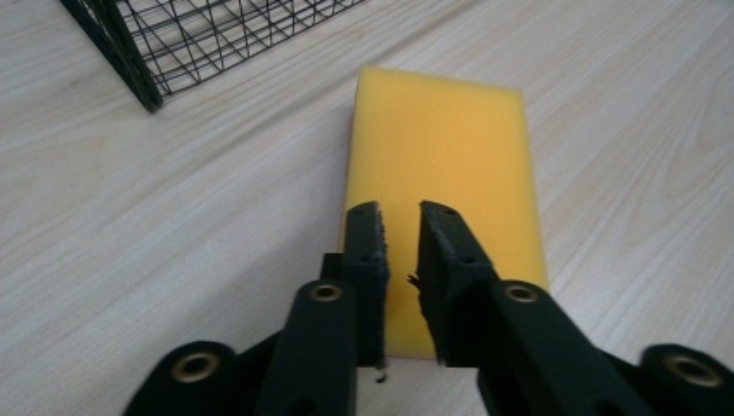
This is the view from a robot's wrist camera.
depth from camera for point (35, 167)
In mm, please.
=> 149 millimeters
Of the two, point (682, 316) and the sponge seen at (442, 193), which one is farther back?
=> Point (682, 316)
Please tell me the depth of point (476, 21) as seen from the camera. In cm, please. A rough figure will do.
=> 22 centimeters
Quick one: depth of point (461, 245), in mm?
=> 81 millimeters
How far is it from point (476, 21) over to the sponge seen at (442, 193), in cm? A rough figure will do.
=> 14 centimeters
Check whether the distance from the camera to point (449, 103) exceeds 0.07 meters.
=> Yes
